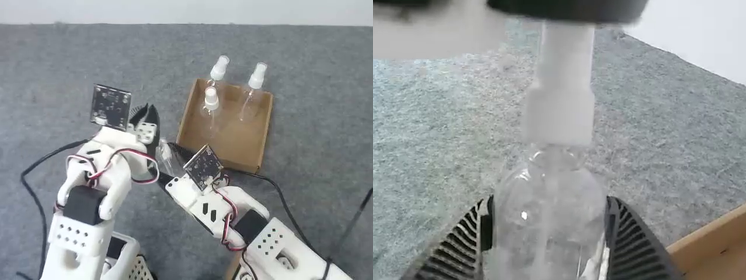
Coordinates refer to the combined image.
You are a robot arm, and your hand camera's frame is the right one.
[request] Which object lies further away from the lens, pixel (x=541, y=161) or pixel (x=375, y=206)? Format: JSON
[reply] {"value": "pixel (x=375, y=206)"}
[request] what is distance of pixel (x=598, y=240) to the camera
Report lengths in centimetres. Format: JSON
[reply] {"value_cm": 12.1}
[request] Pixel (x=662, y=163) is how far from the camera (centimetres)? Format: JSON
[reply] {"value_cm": 36.0}
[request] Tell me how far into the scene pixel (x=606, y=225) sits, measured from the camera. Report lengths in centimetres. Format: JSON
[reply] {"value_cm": 12.3}
